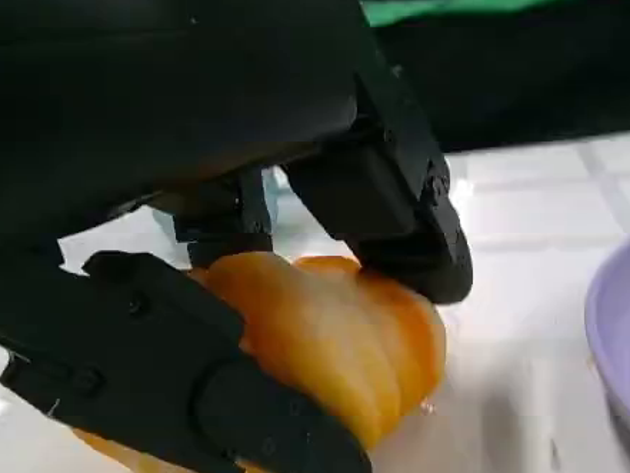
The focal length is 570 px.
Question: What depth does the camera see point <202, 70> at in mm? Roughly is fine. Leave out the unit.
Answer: 72

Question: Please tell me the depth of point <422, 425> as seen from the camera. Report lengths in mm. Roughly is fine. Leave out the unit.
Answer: 169

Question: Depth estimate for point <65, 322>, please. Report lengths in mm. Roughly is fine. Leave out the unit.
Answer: 78

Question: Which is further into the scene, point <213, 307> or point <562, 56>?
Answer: point <562, 56>

